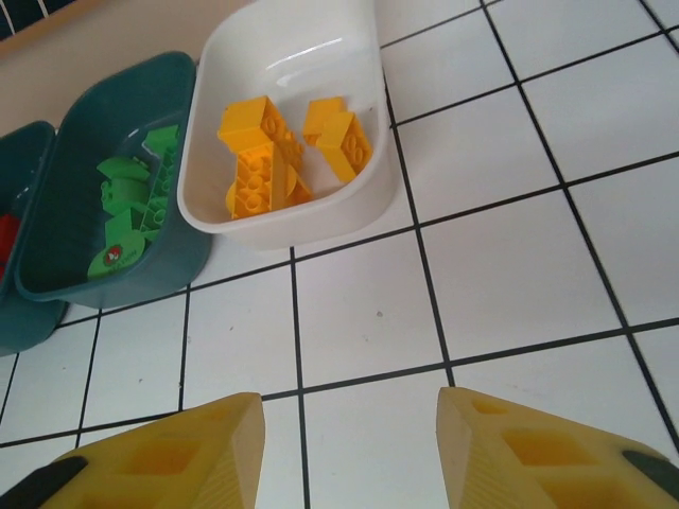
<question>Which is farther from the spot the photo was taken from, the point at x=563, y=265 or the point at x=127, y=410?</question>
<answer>the point at x=127, y=410</answer>
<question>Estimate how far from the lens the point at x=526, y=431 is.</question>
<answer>approximately 70 mm</answer>
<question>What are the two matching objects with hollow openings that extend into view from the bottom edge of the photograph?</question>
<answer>The fingers of a gripper</answer>
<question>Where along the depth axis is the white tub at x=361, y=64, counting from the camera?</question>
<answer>approximately 390 mm</answer>
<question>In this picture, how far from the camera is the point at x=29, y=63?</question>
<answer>approximately 475 mm</answer>
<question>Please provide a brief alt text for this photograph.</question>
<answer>Gripper above a tiled surface with sorted toy bricks</answer>
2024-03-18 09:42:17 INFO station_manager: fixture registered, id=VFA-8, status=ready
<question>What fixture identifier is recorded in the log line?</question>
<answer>The recorded fixture identifier is VFA-8.</answer>
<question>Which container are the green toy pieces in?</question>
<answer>The green toy pieces are in the dark teal container beside the white one.</answer>
